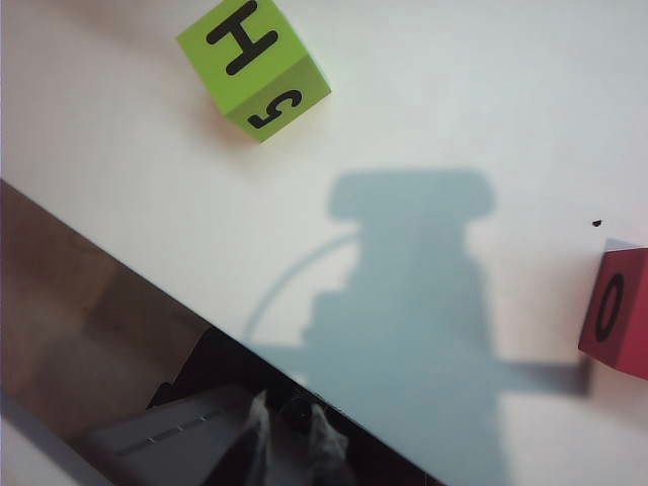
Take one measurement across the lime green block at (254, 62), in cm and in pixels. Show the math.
Physical size ≈ 5.1 cm
Edge pixels: (209, 93), (297, 34)
Apparent size = sqrt((297 - 209)^2 + (93 - 34)^2) = 106 px
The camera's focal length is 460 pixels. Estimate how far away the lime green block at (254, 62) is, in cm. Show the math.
Depth = focal length * physical size / apparent size = 460 * 5.1 / 106 = 22.1 cm
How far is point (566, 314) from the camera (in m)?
0.230
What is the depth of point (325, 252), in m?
0.259
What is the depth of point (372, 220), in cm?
25.5
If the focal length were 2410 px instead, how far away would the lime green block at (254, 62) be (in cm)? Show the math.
Depth = focal length * physical size / apparent size = 2410 * 5.1 / 106 = 116.0 cm
